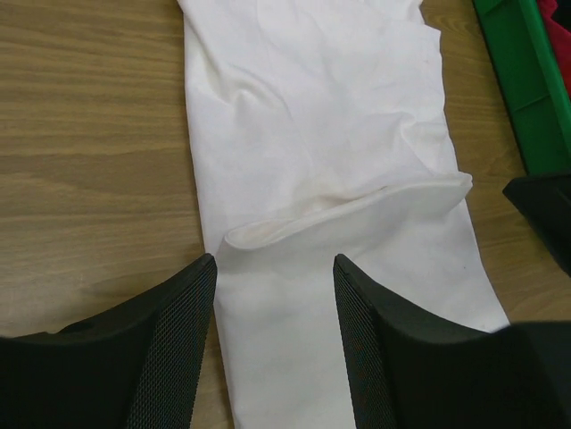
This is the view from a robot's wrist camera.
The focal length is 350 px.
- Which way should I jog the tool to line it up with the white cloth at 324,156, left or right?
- right
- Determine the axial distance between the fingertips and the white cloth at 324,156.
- around 0.128 meters
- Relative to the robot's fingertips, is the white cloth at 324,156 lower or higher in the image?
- higher
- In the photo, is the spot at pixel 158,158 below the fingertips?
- no
